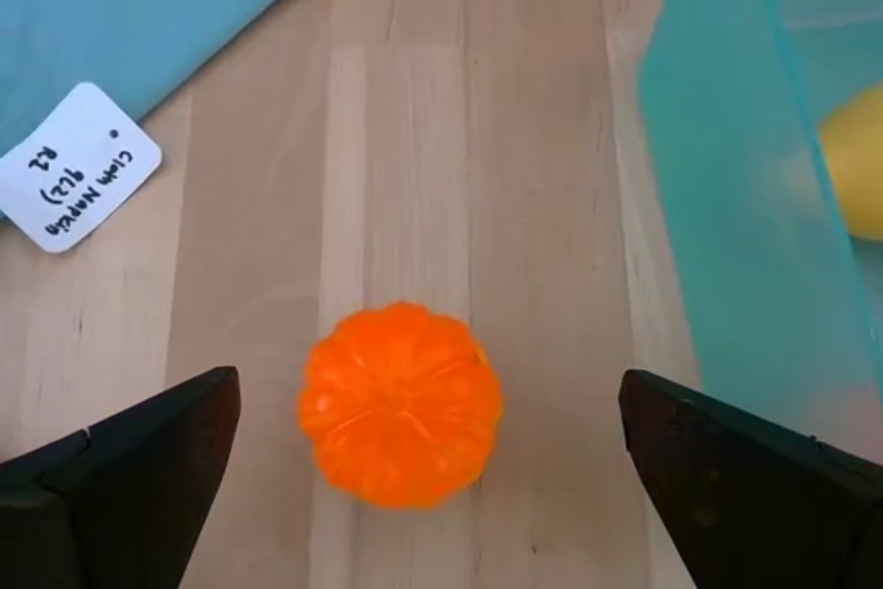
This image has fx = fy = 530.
**Question:** Suppose a bug flipped the camera feed horizontally. Would the ribbed orange fruit at (399, 401) then show up to the right or left of the label card at (71, 167)? Format: JSON
**Answer:** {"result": "left"}

**Question:** Is pulling the label card at (71, 167) to the left in the photo a way to move it away from the ribbed orange fruit at (399, 401)? Format: JSON
**Answer:** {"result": "yes"}

